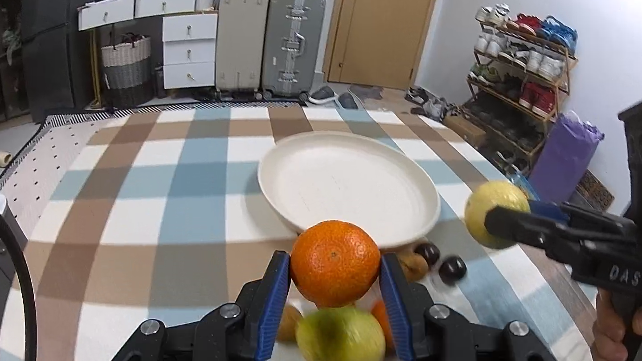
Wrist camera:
Is the gripper opening of 7.6 centimeters wide enough to fit around the orange tangerine?
[1] No
[2] Yes
[2]

Direction in the image for moving the green-yellow fruit near <341, 340> to the white plate near <297, 161>? Choose up or down.
[1] up
[2] down
[1]

From the camera's viewpoint, does the orange tangerine sit closer or farther than the white plate near <297, 161>?
[1] farther
[2] closer
[2]

